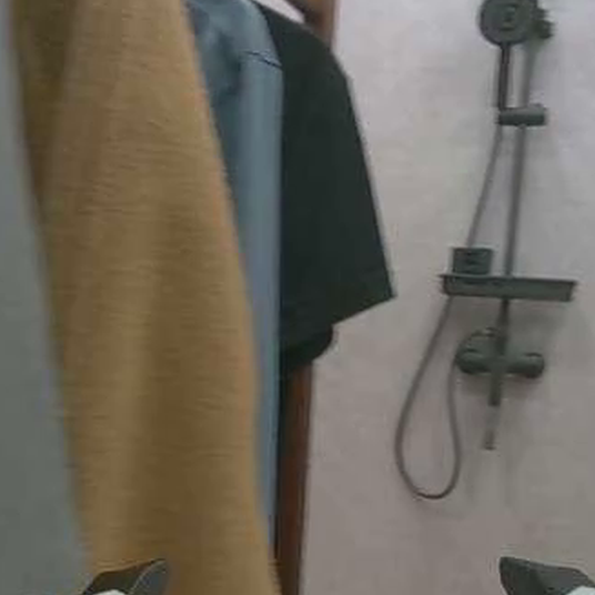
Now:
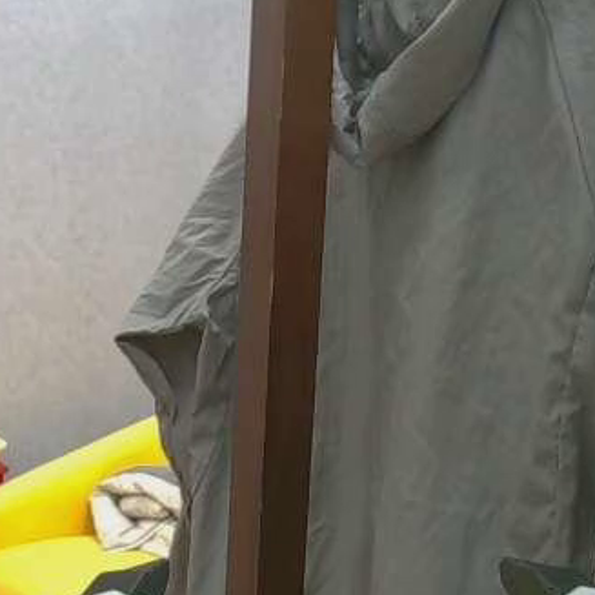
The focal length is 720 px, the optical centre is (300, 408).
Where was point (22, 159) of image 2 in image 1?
out of view
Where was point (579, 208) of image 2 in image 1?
out of view
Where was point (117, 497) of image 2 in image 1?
out of view
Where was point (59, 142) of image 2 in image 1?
out of view
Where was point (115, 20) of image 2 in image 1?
out of view
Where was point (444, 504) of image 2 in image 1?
out of view
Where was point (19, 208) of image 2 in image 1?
out of view
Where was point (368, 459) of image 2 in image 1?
out of view
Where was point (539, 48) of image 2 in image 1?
out of view
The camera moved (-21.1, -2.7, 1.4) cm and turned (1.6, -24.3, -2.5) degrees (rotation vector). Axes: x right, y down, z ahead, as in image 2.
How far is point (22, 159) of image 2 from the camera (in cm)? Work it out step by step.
Same point in image 1: out of view, so can't triangulate
Depth by eye ≈ 201.5 cm
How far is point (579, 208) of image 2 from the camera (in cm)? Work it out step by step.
Same point in image 1: out of view, so can't triangulate
Depth by eye ≈ 33.3 cm
